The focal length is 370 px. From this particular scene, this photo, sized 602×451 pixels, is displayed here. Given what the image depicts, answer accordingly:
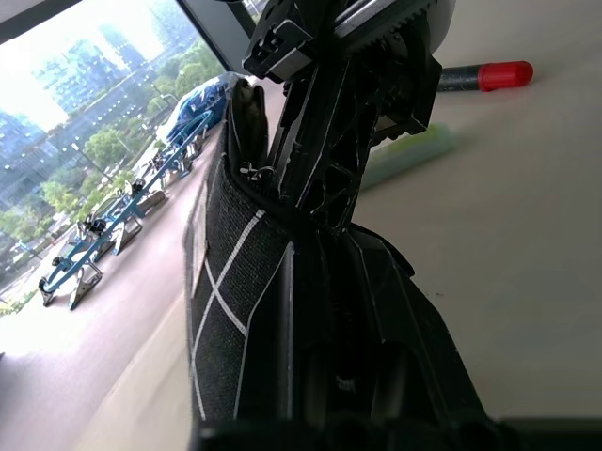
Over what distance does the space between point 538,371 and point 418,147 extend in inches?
5.59

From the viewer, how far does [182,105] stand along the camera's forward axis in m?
0.631

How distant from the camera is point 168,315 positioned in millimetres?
268

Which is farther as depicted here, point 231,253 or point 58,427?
point 58,427

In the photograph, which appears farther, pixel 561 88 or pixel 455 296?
pixel 561 88

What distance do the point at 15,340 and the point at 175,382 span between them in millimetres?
328

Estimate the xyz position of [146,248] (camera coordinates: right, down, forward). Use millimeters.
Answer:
(-161, 21, 391)

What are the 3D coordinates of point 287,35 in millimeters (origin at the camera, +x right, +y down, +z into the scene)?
(-4, -58, 110)

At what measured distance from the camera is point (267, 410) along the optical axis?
6.2 cm

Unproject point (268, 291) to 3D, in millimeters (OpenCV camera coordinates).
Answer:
(-6, 13, 77)

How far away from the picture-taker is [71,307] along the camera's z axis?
388 mm

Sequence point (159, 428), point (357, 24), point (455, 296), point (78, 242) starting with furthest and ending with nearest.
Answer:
point (78, 242), point (159, 428), point (455, 296), point (357, 24)

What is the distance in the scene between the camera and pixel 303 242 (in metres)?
0.088

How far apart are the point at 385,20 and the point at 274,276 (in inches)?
2.97

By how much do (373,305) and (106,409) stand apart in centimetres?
23.5

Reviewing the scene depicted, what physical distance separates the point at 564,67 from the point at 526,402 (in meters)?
0.202

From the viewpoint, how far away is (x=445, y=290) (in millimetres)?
160

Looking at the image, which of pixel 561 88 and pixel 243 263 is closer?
pixel 243 263

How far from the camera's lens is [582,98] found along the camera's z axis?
0.192 m

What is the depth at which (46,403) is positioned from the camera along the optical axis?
10.95 inches

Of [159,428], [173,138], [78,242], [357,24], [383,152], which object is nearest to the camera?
[357,24]

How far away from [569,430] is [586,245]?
11.9 centimetres

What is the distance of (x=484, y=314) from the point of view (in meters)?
0.143
